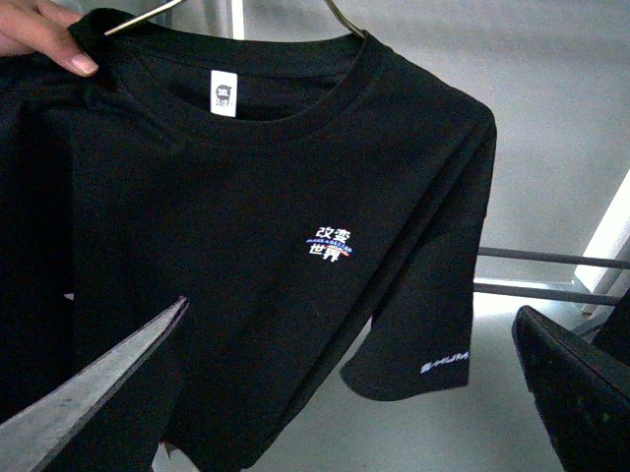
Ignoring sideways offset, the T-shirt near x=247, y=217 is ahead of the fingertips along the tool axis by 20 cm.
With respect to the fingers, the T-shirt near x=247, y=217 is located on the left.
